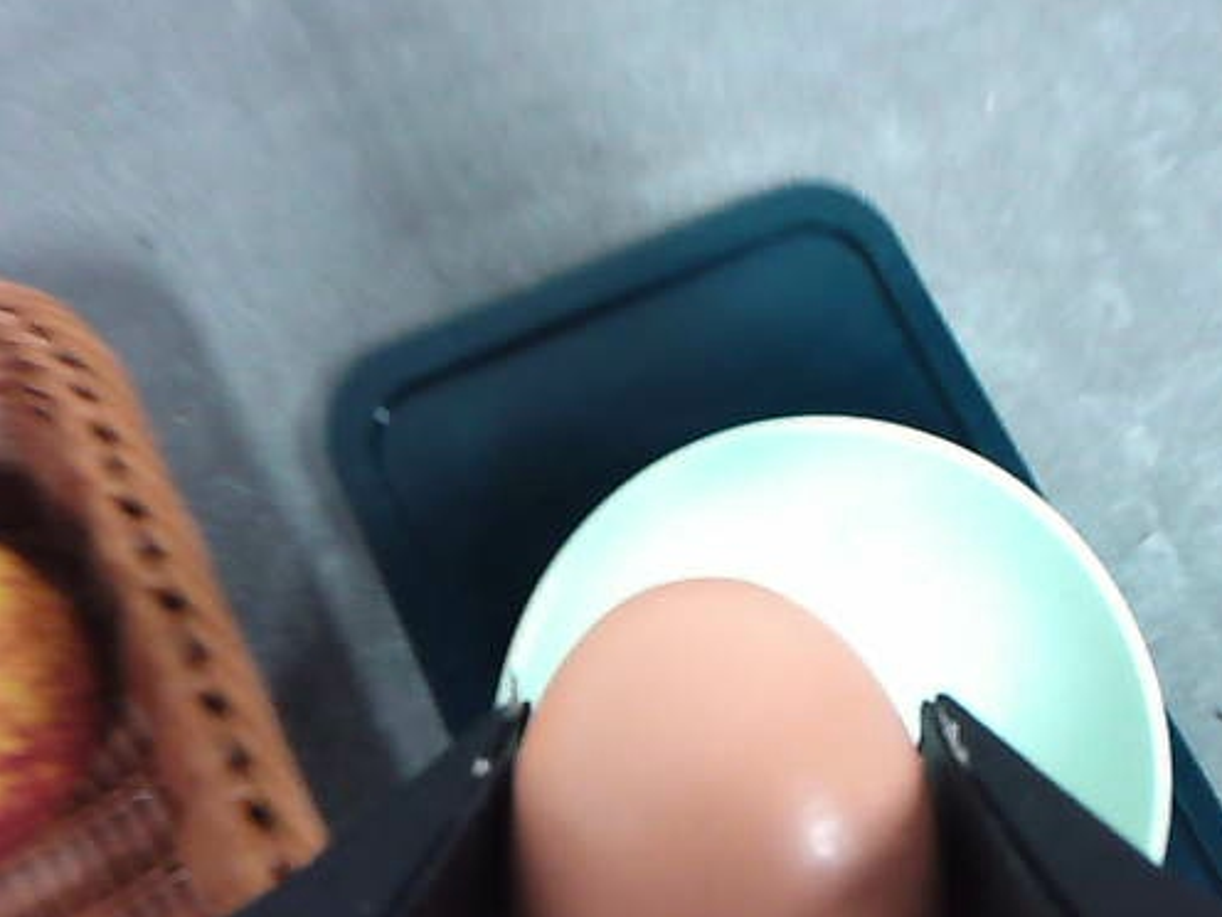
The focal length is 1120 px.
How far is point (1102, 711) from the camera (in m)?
0.241
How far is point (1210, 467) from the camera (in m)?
0.318
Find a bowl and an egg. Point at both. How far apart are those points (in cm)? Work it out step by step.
Bowl: at (979, 590), depth: about 26.5 cm
Egg: at (725, 824), depth: about 9.8 cm
Gap in the image plane: about 5.8 cm
Depth gap = 26.5 - 9.8 = 16.7 cm
Total distance = sqrt(gap in the image plane^2 + depth gap^2) = sqrt(5.8^2 + 16.7^2) = 17.7 cm
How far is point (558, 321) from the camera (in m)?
0.300
